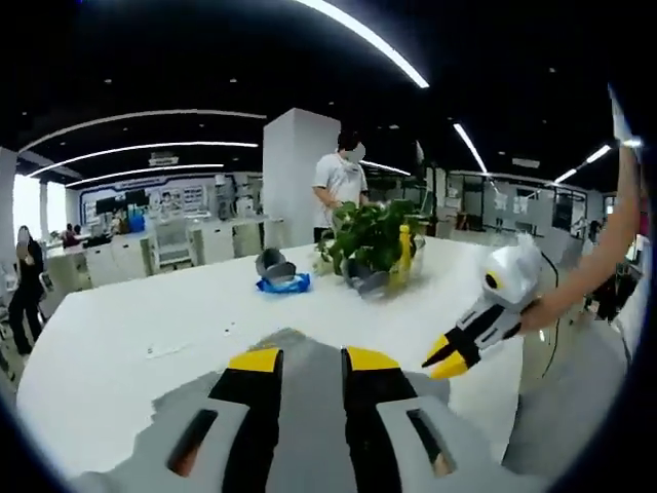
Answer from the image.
I'm checking: the potted plant seen at (x=375, y=238) further than 2 meters from the camera? Reply YES or NO.

NO.

am i right that the point at (x=358, y=267) is further from camera than the point at (x=200, y=372)
Reply YES or NO.

YES.

Now find how far the point at (x=200, y=372) is from the potted plant seen at (x=375, y=238). Tell me briefly.

Roughly 0.60 meters.

